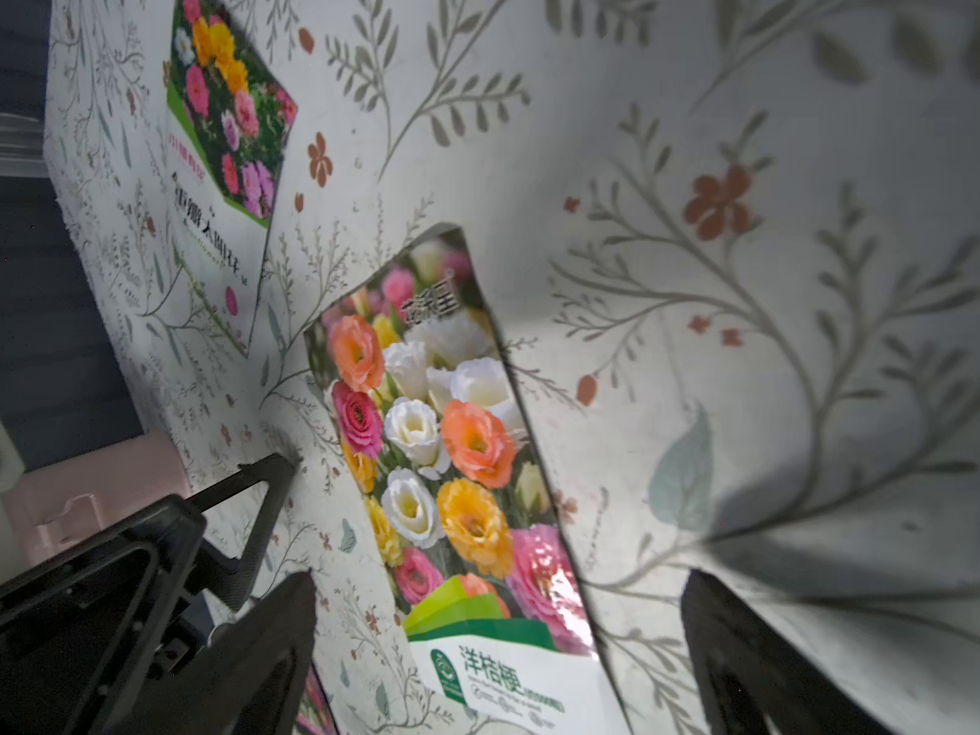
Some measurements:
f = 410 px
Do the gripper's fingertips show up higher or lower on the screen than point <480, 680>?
higher
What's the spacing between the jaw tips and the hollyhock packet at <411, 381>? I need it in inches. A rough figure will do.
3 in
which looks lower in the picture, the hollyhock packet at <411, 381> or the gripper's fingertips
the gripper's fingertips
